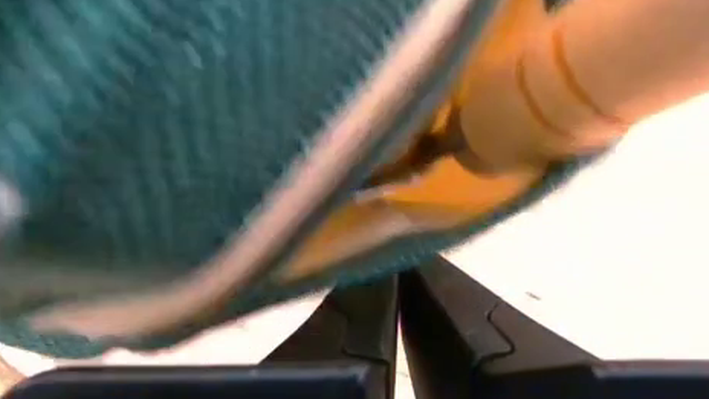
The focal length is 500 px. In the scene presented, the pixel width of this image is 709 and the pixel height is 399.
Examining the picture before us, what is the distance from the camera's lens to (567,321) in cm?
14.9

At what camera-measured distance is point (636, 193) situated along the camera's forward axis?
15.0cm

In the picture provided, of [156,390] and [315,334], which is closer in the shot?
[156,390]

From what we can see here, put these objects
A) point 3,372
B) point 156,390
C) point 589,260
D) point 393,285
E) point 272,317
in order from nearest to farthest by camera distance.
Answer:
point 156,390, point 393,285, point 589,260, point 272,317, point 3,372

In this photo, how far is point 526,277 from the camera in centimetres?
15.4

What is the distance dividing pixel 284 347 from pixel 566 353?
0.034m

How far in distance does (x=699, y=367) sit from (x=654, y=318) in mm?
126

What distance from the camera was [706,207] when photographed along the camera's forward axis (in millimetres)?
144

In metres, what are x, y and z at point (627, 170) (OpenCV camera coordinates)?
(0.084, -0.009, 0.152)

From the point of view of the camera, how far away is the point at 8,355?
0.202 m

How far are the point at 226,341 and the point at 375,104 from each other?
14.3 cm

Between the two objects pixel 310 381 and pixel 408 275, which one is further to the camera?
pixel 408 275

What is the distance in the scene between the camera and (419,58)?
2.27 inches

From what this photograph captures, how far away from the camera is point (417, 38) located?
5.7 cm

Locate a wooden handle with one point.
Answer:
[653,23]

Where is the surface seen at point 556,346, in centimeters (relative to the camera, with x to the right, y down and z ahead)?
(2.5, 1.8, 6.2)

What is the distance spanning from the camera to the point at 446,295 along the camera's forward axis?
7.6 cm
